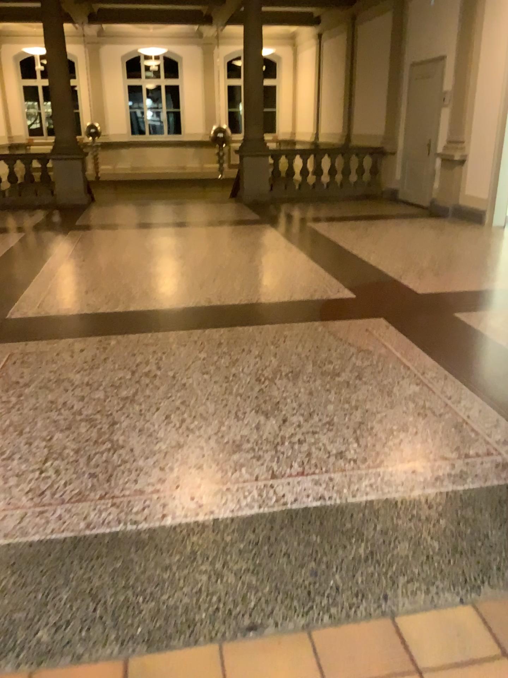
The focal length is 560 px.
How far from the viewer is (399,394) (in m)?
2.98

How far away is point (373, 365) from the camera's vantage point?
334 cm

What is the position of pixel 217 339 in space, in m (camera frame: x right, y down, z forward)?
(-0.24, 0.05, 3.76)

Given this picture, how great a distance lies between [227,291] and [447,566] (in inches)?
130

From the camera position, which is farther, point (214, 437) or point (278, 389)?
point (278, 389)

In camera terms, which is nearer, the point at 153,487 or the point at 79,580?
the point at 79,580

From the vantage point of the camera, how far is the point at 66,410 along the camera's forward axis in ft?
9.36

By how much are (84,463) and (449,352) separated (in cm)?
226

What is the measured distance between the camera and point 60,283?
4.90 m

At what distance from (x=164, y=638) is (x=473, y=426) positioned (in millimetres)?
1724

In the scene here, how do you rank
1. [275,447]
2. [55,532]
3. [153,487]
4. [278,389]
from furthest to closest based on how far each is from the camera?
[278,389] → [275,447] → [153,487] → [55,532]

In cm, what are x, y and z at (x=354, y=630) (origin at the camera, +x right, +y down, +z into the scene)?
(29, 84, 159)

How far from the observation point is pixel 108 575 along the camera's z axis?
180 centimetres

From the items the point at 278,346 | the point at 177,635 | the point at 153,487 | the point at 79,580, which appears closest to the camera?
the point at 177,635

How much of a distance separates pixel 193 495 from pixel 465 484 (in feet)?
3.51

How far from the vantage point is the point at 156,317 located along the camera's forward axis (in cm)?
407

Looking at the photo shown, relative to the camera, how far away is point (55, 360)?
3.45 m

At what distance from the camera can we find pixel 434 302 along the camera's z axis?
444 cm

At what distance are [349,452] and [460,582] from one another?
2.54ft

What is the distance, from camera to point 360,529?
200 centimetres

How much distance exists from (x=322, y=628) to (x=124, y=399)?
1.67 meters

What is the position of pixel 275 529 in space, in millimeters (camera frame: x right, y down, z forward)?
(79, 702, 2004)

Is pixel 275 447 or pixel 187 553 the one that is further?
pixel 275 447
